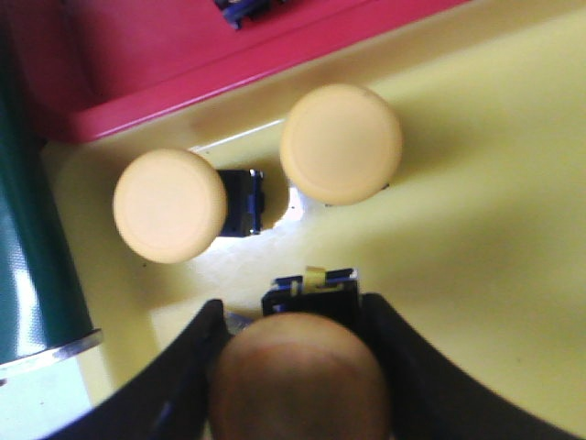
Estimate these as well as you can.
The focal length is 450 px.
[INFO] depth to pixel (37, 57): 20.8 cm
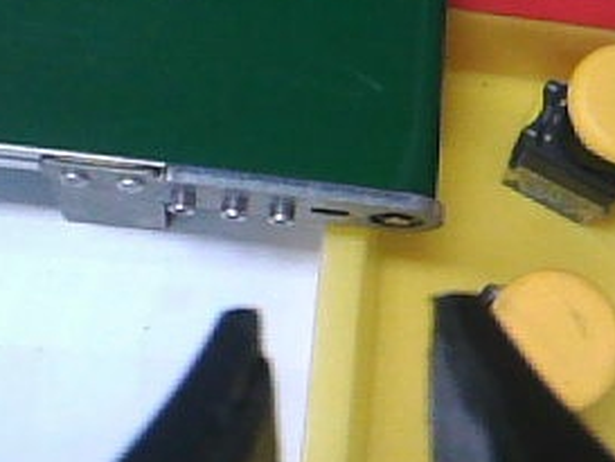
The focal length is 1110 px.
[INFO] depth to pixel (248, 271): 37.7 cm
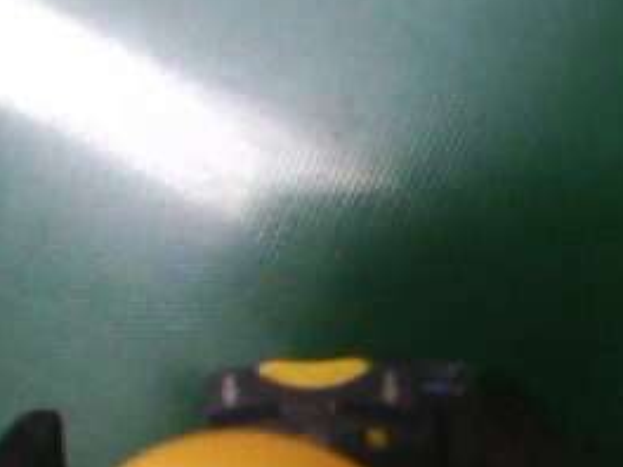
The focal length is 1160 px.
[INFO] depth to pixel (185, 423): 16.9 cm
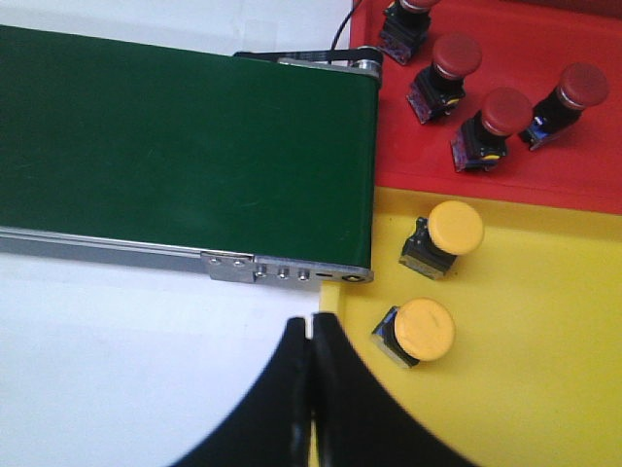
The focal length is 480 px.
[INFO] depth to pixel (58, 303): 35.5 cm
